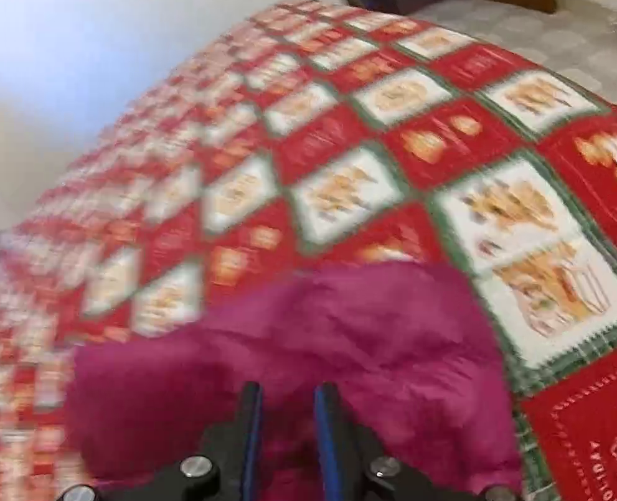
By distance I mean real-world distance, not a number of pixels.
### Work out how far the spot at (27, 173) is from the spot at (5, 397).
Around 68.6 inches, point to point.

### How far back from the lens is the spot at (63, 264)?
That's 21.0 inches.

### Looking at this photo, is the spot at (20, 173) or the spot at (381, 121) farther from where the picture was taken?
The more distant is the spot at (20, 173).

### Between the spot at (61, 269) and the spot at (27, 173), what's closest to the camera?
Looks like the spot at (61, 269).

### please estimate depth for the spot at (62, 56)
About 55.3 inches from the camera.

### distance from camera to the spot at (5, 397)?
Close to 15.8 inches.

